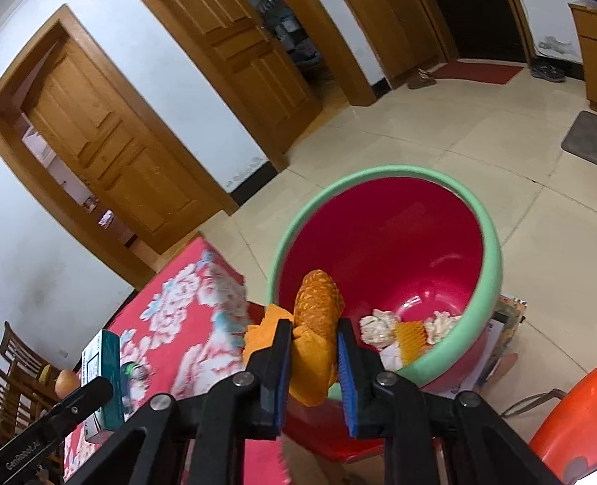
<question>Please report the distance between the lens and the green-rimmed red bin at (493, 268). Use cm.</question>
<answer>15.6</answer>
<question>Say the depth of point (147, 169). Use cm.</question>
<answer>174.5</answer>
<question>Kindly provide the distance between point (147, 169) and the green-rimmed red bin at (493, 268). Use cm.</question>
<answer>208.7</answer>
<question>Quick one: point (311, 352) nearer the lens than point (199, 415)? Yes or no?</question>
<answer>No.</answer>
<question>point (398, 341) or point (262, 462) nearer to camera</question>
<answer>point (262, 462)</answer>
